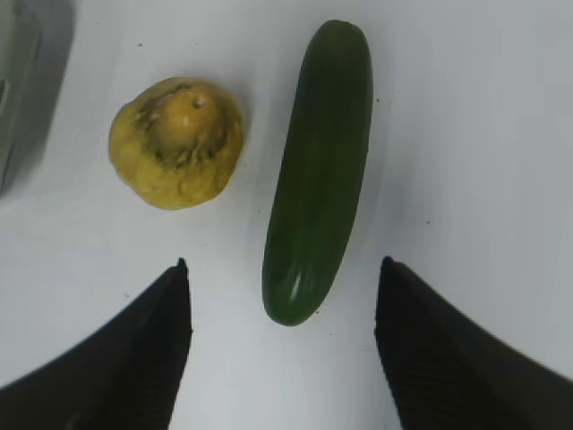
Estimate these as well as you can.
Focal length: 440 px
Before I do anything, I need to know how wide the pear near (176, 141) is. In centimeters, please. 7.2cm
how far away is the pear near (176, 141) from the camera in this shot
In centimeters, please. 20.4cm
